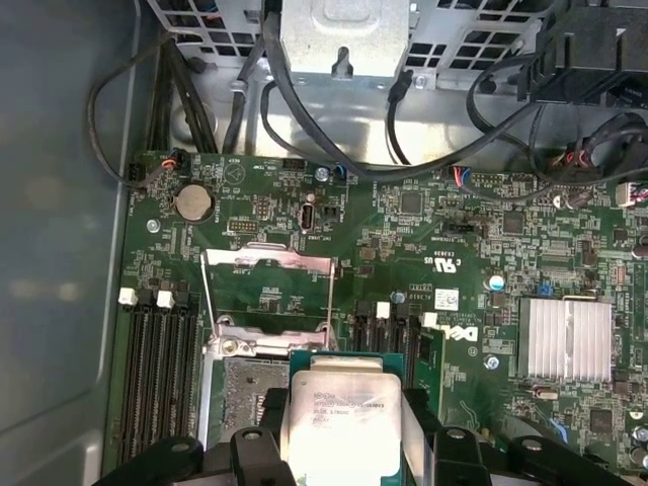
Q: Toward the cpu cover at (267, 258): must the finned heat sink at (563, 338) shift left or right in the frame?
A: Left.
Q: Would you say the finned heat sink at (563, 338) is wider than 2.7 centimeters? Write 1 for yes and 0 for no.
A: 1
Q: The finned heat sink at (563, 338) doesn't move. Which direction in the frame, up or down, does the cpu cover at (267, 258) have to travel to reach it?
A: Down.
